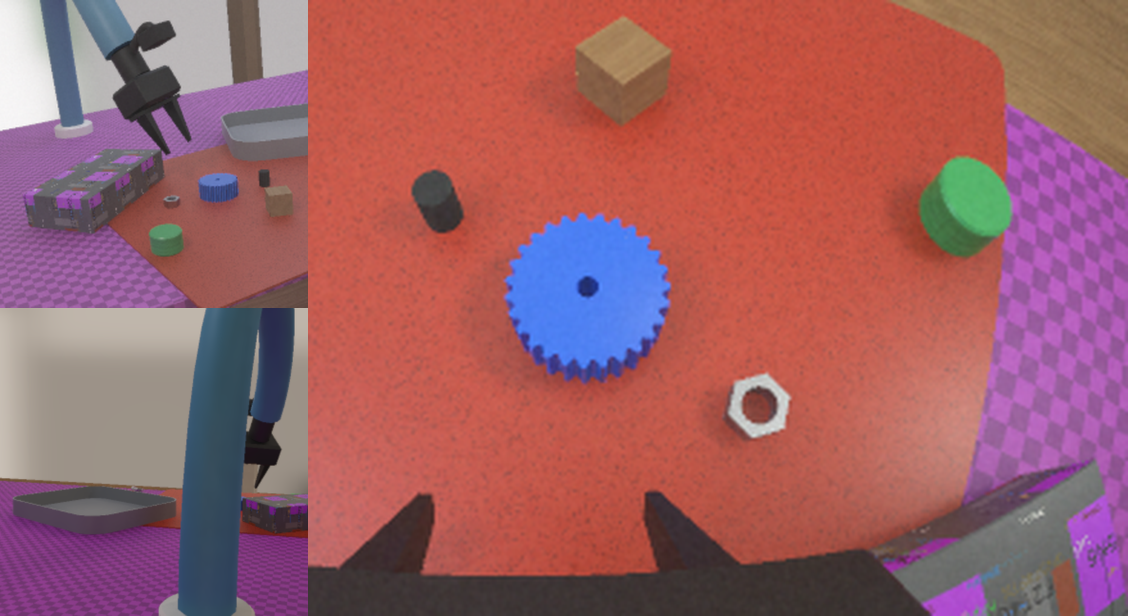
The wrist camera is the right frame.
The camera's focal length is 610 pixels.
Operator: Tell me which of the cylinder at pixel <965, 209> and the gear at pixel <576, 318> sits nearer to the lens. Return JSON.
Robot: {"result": "gear"}
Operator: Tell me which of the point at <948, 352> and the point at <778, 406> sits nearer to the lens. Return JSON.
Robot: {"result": "point at <778, 406>"}
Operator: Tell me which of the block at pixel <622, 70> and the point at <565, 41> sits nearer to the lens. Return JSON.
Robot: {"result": "block at pixel <622, 70>"}
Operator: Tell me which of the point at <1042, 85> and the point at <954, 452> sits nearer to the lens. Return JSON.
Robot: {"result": "point at <954, 452>"}
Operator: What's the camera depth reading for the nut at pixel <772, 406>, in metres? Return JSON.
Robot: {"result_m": 0.209}
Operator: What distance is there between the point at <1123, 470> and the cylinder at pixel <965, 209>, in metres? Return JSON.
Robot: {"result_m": 0.142}
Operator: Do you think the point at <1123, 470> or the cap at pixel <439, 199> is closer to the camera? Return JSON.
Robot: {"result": "cap at pixel <439, 199>"}
